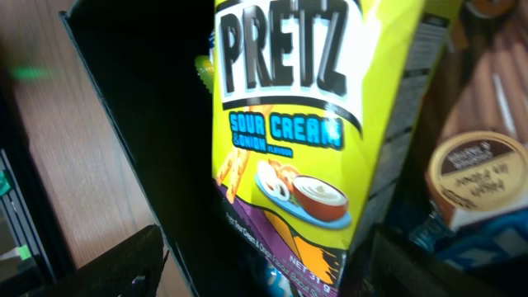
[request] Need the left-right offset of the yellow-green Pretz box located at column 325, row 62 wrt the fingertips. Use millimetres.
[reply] right by 17 mm
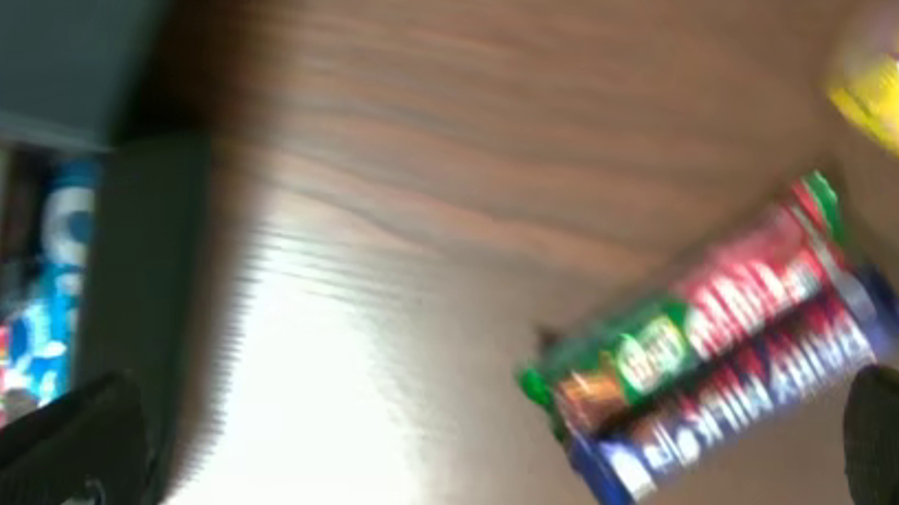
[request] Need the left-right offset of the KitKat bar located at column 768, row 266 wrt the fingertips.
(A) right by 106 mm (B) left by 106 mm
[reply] A
